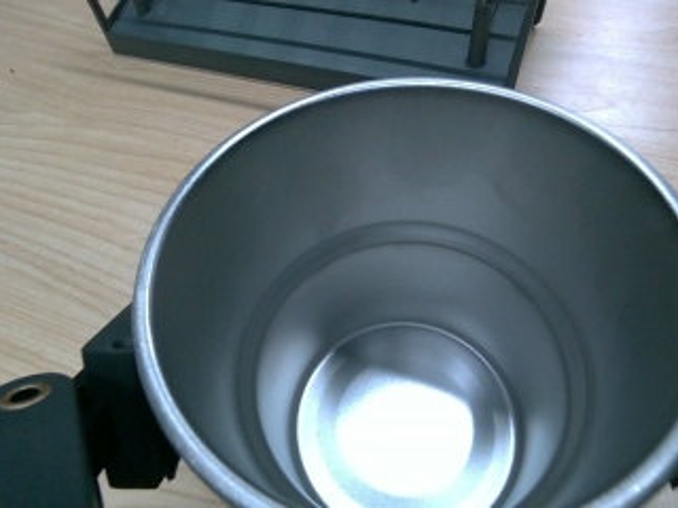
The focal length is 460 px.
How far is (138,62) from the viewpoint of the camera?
0.884ft

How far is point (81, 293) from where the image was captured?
0.566 ft

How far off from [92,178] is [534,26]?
243 millimetres

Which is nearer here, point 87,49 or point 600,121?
point 600,121

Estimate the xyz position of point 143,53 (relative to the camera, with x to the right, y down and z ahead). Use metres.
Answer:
(-0.112, -0.115, 0.269)

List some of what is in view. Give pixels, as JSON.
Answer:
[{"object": "empty cup", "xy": [433, 307]}]

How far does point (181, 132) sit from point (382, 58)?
0.336 ft

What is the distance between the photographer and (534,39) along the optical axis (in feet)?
0.800

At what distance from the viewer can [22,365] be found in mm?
157

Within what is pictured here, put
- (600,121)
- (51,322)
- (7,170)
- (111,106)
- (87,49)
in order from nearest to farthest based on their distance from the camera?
(51,322) → (600,121) → (7,170) → (111,106) → (87,49)

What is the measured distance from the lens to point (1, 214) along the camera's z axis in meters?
0.203

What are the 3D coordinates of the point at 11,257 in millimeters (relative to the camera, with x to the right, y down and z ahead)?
(-129, 1, 187)

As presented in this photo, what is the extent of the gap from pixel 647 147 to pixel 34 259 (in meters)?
0.253

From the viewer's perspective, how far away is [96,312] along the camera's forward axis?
166 millimetres

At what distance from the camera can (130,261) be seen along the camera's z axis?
17.9cm

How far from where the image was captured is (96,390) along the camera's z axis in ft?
0.226

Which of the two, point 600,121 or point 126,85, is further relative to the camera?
point 126,85
